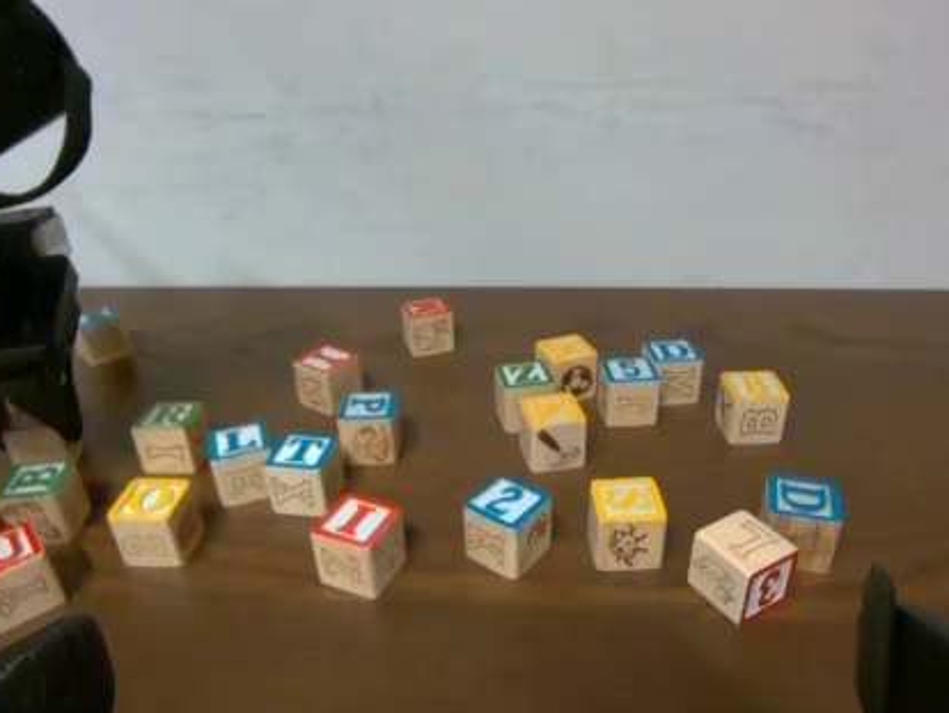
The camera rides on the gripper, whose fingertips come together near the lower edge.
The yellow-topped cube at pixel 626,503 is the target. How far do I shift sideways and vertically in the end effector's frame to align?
right: 6.4 cm; down: 10.2 cm
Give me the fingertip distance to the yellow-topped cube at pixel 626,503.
24.2 cm
